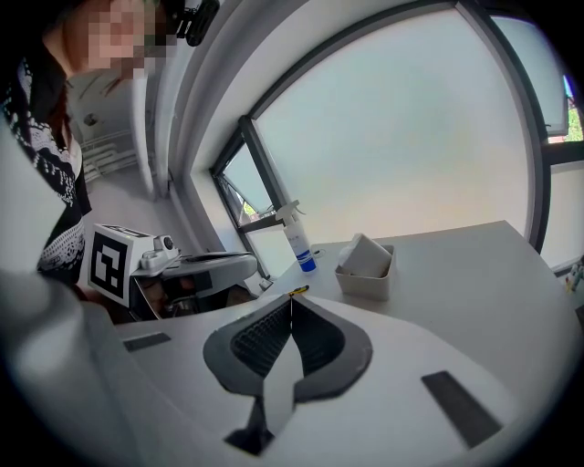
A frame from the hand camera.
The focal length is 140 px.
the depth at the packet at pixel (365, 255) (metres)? 0.282 m
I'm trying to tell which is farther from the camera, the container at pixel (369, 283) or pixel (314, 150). pixel (314, 150)
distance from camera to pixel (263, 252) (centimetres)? 168.4 cm
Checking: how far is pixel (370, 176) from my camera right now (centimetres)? 69.2 cm
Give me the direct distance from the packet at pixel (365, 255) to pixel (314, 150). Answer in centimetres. 77.2 cm
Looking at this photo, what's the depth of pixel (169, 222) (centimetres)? 186.0 cm
